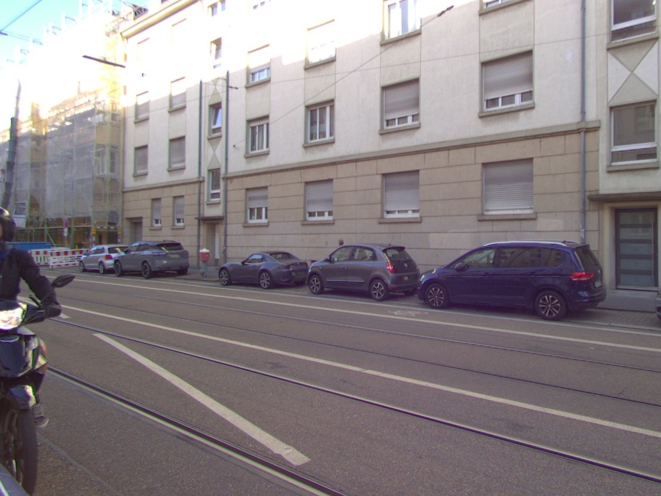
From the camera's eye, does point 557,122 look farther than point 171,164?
No

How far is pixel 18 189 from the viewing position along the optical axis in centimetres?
4058

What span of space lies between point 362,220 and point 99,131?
22.8 meters

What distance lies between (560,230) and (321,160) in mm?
10089

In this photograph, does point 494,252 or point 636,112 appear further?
point 636,112

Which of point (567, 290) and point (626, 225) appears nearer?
point (567, 290)

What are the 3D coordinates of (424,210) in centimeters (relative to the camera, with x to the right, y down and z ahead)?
(329, -126, 1667)

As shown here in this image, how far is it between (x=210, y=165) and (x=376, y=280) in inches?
599

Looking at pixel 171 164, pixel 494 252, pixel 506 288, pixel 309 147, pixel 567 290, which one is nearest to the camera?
pixel 567 290

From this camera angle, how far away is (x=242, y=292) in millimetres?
16614

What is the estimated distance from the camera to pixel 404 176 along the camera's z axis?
1753 cm

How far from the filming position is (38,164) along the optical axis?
39450mm

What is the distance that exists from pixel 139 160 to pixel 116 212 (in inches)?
142

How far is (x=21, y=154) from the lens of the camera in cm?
4012

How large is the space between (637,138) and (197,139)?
2084 cm

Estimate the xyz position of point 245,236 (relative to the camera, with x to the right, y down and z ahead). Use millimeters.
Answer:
(-4000, -552, 23748)

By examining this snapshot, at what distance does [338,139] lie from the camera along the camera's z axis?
19.5m

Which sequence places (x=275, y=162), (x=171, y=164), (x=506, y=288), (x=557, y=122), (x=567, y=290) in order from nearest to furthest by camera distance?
1. (x=567, y=290)
2. (x=506, y=288)
3. (x=557, y=122)
4. (x=275, y=162)
5. (x=171, y=164)

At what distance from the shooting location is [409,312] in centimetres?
1105

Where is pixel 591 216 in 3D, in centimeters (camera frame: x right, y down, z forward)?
(725, -83, 1289)

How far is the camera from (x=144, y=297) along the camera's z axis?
46.0 feet

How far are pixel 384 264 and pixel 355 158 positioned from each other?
6648 millimetres

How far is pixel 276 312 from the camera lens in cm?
1083
